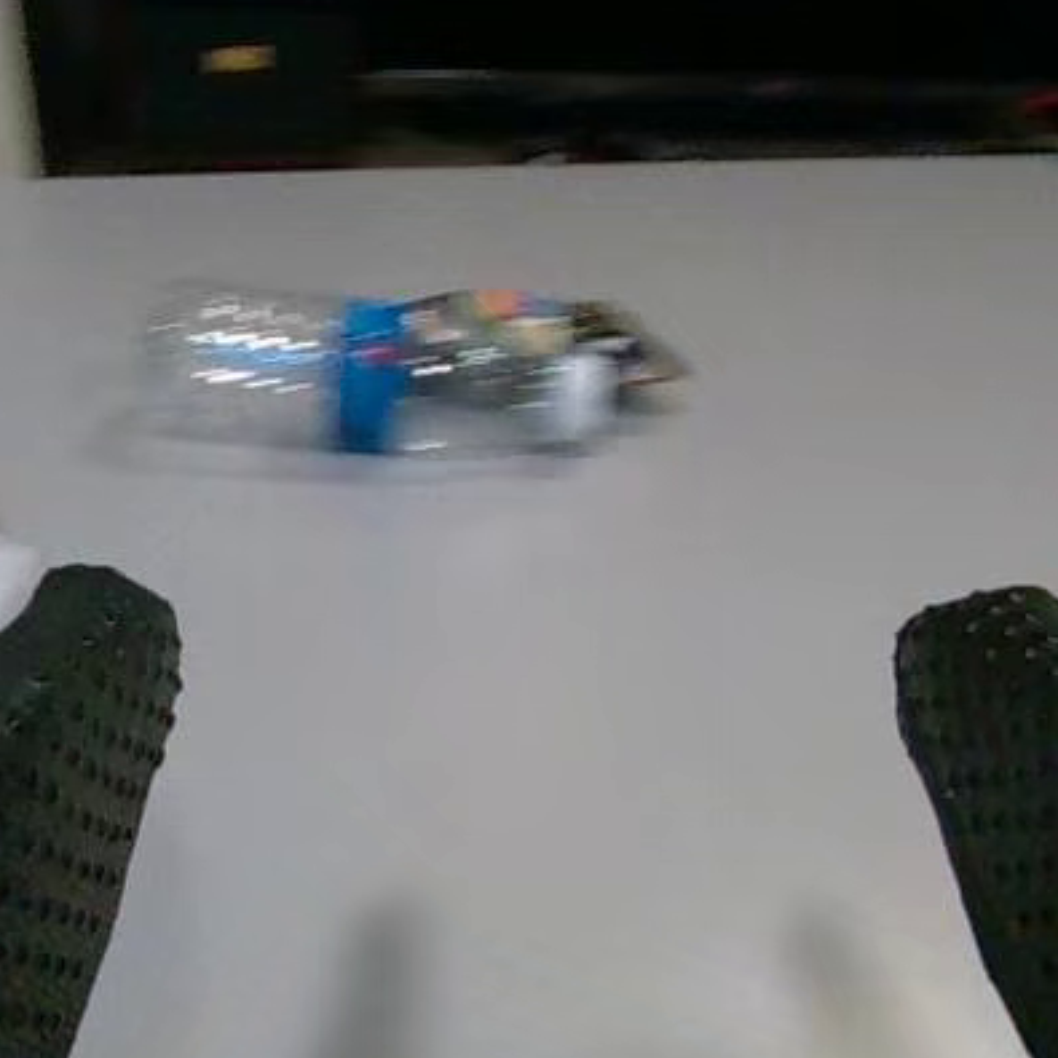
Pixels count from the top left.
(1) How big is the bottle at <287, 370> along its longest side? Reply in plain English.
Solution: It's 15.4 cm long.
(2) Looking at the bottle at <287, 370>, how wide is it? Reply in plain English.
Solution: About 4.8 cm.
